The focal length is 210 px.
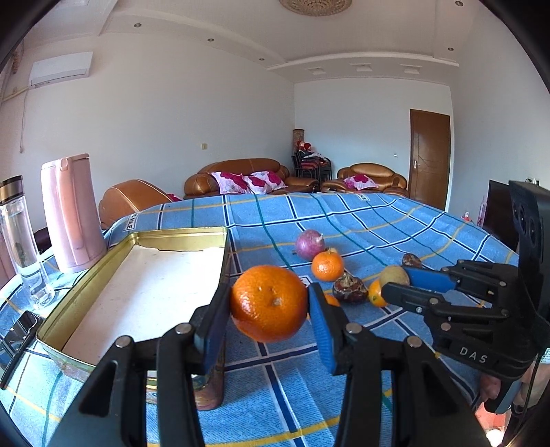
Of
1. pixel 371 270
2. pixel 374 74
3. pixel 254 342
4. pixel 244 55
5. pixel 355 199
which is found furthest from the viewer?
pixel 374 74

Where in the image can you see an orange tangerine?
(269,303)

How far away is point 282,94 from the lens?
12.332ft

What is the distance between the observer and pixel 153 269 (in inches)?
11.89

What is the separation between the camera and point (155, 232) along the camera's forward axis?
0.345 metres

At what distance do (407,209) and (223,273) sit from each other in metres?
0.526

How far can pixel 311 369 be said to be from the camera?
15.5 cm

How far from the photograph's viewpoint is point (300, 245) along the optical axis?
0.325 meters

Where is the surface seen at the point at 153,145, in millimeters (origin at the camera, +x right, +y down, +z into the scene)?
(-1412, -1093, 2118)

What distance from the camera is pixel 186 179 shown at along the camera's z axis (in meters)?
2.626

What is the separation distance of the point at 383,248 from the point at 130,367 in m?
0.421

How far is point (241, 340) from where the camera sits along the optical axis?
19.1 centimetres

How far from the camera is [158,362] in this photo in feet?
0.180

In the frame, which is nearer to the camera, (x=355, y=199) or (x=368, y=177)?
(x=355, y=199)

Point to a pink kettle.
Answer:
(70,213)

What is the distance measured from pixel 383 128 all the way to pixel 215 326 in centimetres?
450.6

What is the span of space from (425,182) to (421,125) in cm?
116.1

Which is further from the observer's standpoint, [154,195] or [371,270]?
[154,195]

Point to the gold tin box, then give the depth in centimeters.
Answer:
[138,292], 24.3 centimeters

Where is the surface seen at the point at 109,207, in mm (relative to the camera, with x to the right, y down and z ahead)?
(-1275, -221, 1314)

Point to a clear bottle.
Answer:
[21, 237]
